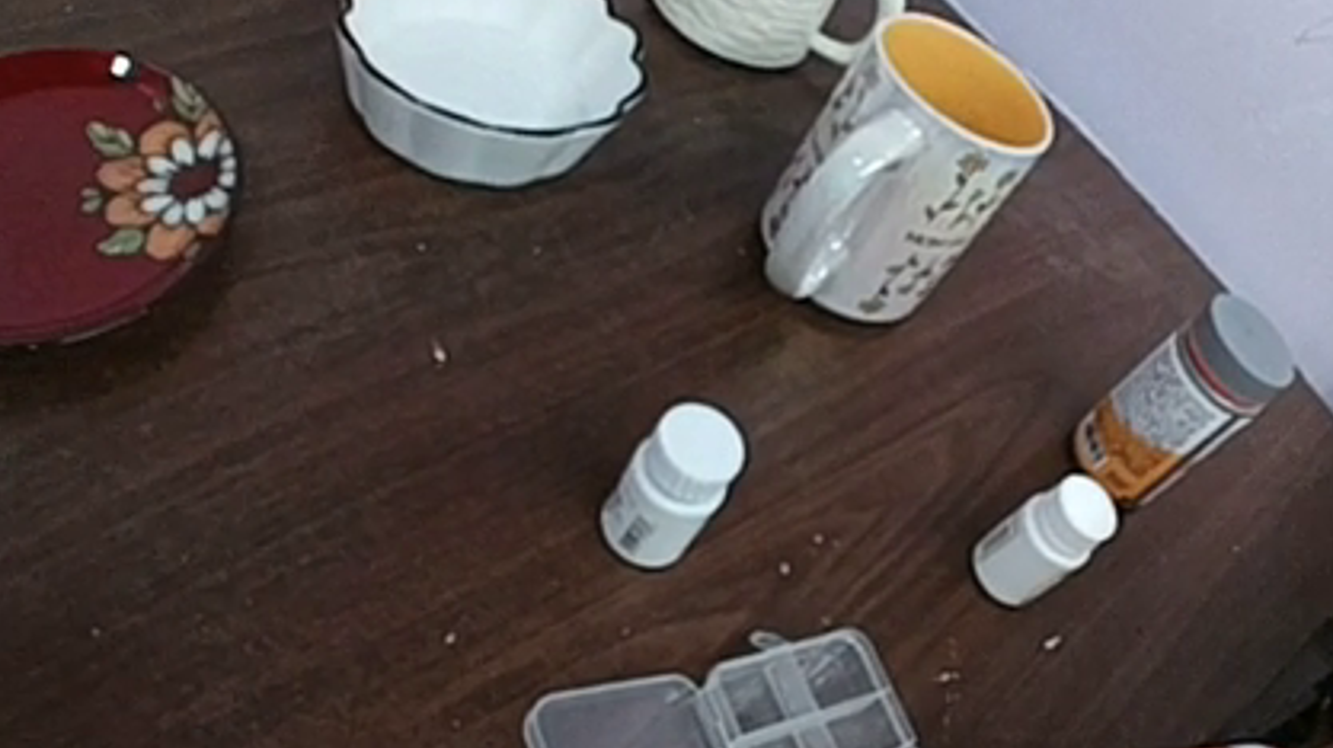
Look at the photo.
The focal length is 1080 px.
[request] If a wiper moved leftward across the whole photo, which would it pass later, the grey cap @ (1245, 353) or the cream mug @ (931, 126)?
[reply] the cream mug
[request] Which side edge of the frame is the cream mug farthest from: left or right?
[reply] left
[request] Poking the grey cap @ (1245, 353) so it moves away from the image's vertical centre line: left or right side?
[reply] left
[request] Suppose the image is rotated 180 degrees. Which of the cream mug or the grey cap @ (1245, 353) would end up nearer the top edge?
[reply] the grey cap
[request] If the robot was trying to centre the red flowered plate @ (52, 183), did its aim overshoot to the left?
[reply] no
